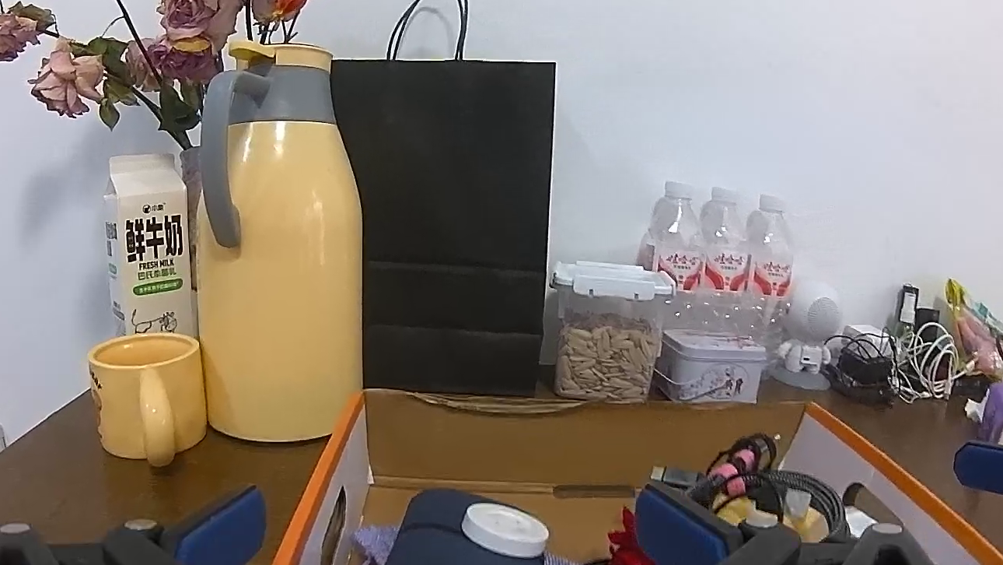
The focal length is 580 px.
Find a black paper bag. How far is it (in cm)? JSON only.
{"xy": [449, 143], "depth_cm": 52.8}
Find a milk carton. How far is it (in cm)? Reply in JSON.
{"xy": [146, 196], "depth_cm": 47.4}
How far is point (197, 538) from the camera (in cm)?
10.5
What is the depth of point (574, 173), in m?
0.636
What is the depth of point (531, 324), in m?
0.564
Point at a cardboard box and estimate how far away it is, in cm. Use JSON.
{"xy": [570, 463], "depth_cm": 38.6}
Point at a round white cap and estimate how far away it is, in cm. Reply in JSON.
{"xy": [504, 530], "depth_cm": 25.5}
